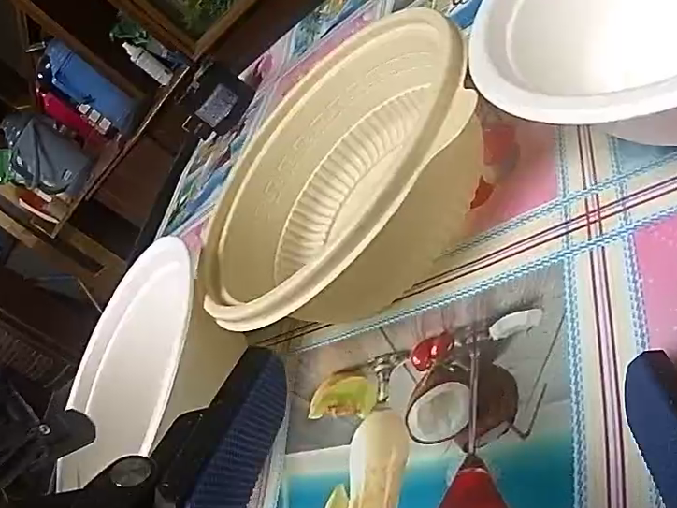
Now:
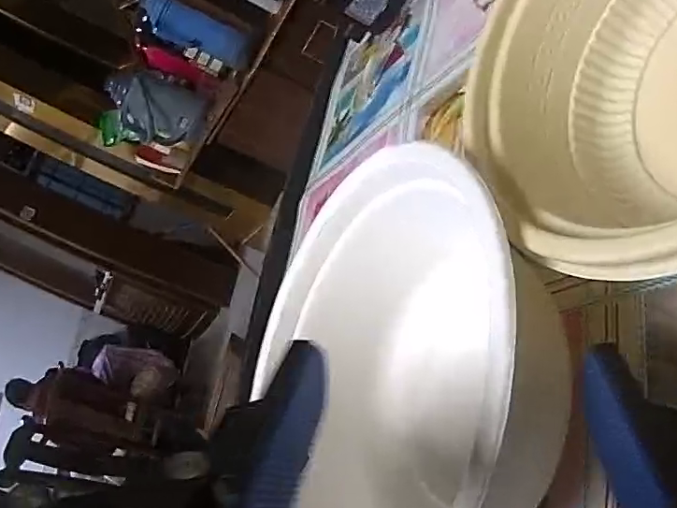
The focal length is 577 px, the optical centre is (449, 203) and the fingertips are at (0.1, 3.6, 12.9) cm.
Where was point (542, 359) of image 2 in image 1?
[202, 389]
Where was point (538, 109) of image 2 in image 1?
[258, 226]
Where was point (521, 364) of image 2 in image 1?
[179, 391]
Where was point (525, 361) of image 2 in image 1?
[185, 390]
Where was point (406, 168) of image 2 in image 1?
[172, 253]
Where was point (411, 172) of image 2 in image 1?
[172, 258]
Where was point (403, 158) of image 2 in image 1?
[171, 246]
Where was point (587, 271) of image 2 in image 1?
[228, 325]
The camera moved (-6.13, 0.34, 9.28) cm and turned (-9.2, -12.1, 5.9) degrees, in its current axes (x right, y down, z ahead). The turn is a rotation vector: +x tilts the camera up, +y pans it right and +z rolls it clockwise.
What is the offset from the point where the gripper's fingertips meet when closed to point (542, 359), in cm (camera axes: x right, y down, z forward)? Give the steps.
Same point in image 1: (202, 389)
Lens distortion: too large to triangulate
Estimated depth ≈ 11.9 cm
Right of the camera = (x - centre x) * depth / focal length = (542 - 449) * 11.9 / 577 = 1.9 cm
Down from the camera = (y - centre y) * depth / focal length = (359 - 203) * 11.9 / 577 = 3.2 cm
Offset = (right, down, depth) - fingertips = (1.9, 3.2, 11.9) - (0.1, 3.6, 12.9) = (1.8, -0.4, -1.0) cm
Would closing now pinch that exact spot? yes
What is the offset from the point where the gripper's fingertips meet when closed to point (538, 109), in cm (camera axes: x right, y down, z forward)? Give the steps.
Same point in image 1: (258, 226)
Lens distortion: too large to triangulate
Estimated depth ≈ 17.6 cm
Right of the camera = (x - centre x) * depth / focal length = (538 - 449) * 17.6 / 577 = 2.7 cm
Down from the camera = (y - centre y) * depth / focal length = (109 - 203) * 17.6 / 577 = -2.9 cm
Offset = (right, down, depth) - fingertips = (2.7, -2.9, 17.6) - (0.1, 3.6, 12.9) = (2.6, -6.5, 4.7) cm
Would closing now pinch that exact spot? no
